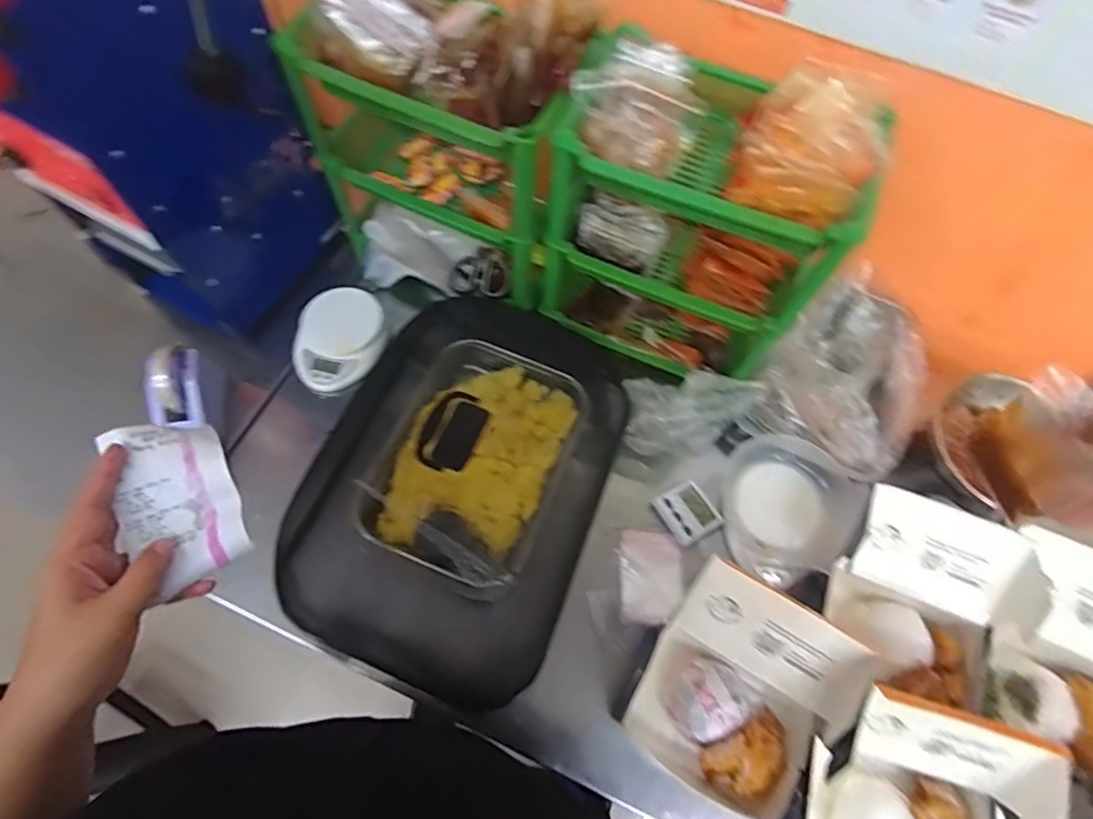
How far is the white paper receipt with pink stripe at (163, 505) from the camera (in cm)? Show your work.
Endpoints: (131, 426), (171, 601)
Real size ≈ 13.6 cm
Size in pixels = √((171 - 131)² + (601 - 426)²) = 180 px
Focal length ≈ 560 px
Depth = focal length · real size / size in pixels = 560 · 13.6 / 180 = 42.3 cm
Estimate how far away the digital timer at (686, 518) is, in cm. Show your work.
Endpoints: (670, 489), (705, 537)
Real size ≈ 7.6 cm
Size in pixels = √((705 - 670)² + (537 - 489)²) = 59 px
Depth = focal length · real size / size in pixels = 560 · 7.6 / 59 = 72.1 cm
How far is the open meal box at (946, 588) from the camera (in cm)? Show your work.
Endpoints: (871, 500), (1048, 612)
Real size ≈ 23.6 cm
Size in pixels = √((1048 - 871)² + (612 - 500)²) = 209 px
Depth = focal length · real size / size in pixels = 560 · 23.6 / 209 = 63.2 cm
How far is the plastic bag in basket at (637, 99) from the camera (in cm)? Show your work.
Endpoints: (653, 42), (654, 176)
Real size ≈ 13.0 cm
Size in pixels = √((654 - 653)² + (176 - 42)²) = 134 px
Depth = focal length · real size / size in pixels = 560 · 13.0 / 134 = 54.3 cm
